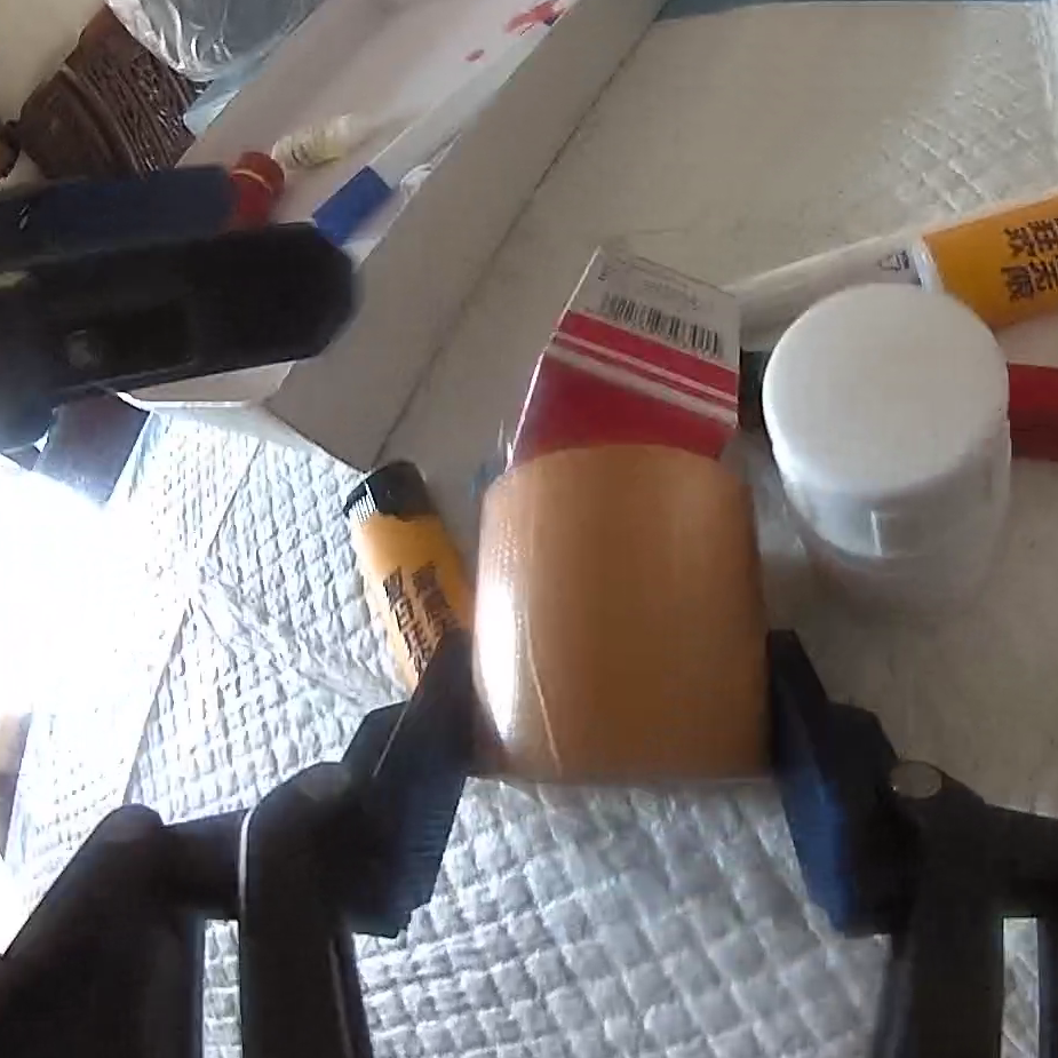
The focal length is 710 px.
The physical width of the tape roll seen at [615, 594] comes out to 43 millimetres.
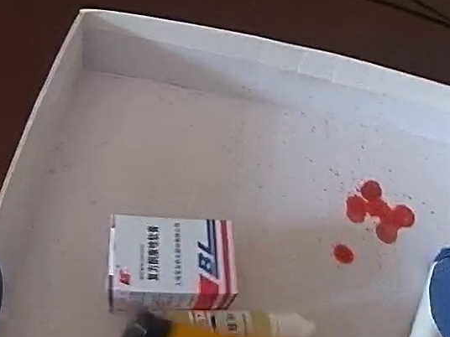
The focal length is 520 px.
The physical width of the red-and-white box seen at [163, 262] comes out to 47 millimetres.
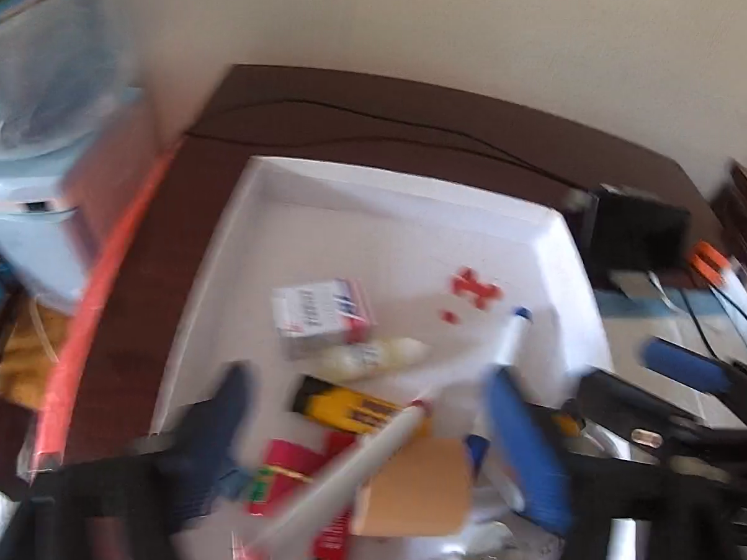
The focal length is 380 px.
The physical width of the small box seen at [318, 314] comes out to 36 millimetres.
